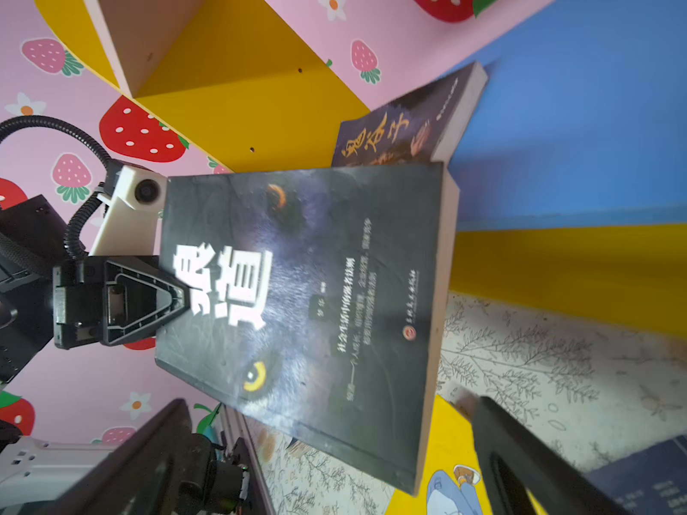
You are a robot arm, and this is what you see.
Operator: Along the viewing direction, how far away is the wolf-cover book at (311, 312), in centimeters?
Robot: ~16.4cm
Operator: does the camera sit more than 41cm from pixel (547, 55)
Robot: no
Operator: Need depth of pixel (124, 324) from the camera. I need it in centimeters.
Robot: ~22.1cm
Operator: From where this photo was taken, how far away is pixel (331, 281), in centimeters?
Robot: ~16.1cm
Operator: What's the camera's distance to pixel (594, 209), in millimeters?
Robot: ~137mm
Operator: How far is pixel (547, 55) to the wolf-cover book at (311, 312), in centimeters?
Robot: ~23.8cm
